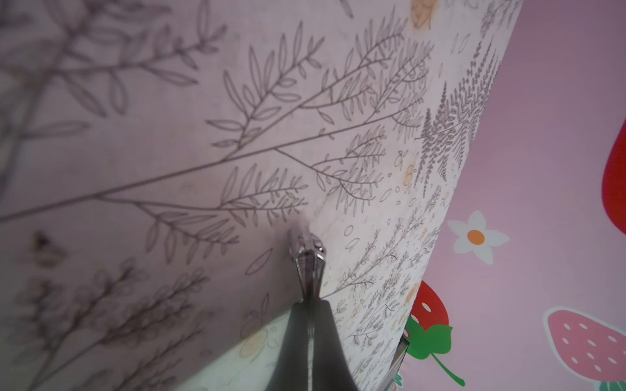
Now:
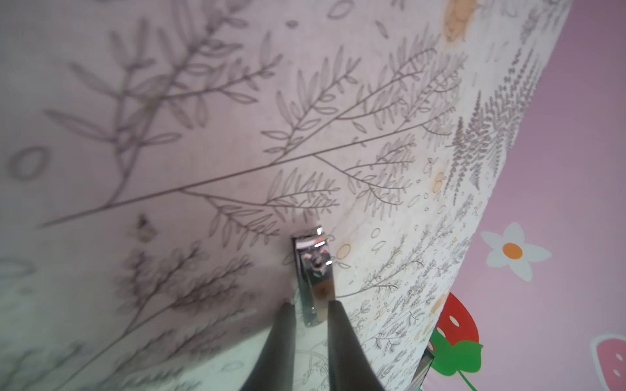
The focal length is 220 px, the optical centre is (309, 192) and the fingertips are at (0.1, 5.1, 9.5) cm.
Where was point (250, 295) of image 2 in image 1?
[208, 313]
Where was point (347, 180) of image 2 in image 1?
[316, 176]
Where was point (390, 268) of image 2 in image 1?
[364, 265]
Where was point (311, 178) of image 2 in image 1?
[274, 175]
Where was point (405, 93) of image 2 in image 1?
[374, 81]
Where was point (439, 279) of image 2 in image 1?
[412, 270]
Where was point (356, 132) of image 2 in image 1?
[323, 123]
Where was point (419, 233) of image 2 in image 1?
[392, 227]
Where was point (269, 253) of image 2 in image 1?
[228, 263]
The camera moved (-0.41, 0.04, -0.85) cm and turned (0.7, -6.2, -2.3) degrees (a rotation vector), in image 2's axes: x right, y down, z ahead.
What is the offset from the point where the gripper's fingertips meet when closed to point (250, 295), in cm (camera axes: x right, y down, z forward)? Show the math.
In image 1: (208, 313)
Lens distortion: small
Corrected for the turn = (208, 313) rotated by (-0.7, 6.2, 2.3) degrees = (230, 308)
Parallax in x = 230 - 250 = -20 px
Pixels from centre = 230 - 309 = -79 px
Depth = (focal length * move right - pixels from centre * move ahead) / parallax = (220 * (-0.41) - (-79) * (-0.85)) / (-20) = (-90.2 - 67.15) / (-20) = -157.35 / (-20) = 7.9 cm
Right of the camera ≈ -2.1 cm
Down from the camera ≈ 3.4 cm
Offset = (right, down, depth) - fingertips = (-2.1, 3.4, 7.9) - (0.1, 5.1, 9.5) = (-2.2, -1.7, -1.6) cm
Between the fingers? no
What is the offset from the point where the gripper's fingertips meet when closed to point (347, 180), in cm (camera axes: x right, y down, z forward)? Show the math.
In image 1: (316, 176)
Lens distortion: small
Corrected for the turn = (316, 176) rotated by (-0.7, 6.2, 2.3) degrees = (341, 179)
Parallax in x = 341 - 347 = -6 px, too small to triangulate
Depth ≈ 9.0 cm
Right of the camera = (x - centre x) * depth / focal length = (347 - 309) * 9.0 / 220 = 1.6 cm
Down from the camera = (y - centre y) * depth / focal length = (180 - 192) * 9.0 / 220 = -0.5 cm
Offset = (right, down, depth) - fingertips = (1.6, -0.5, 9.0) - (0.1, 5.1, 9.5) = (1.5, -5.6, -0.5) cm
Between the fingers? no
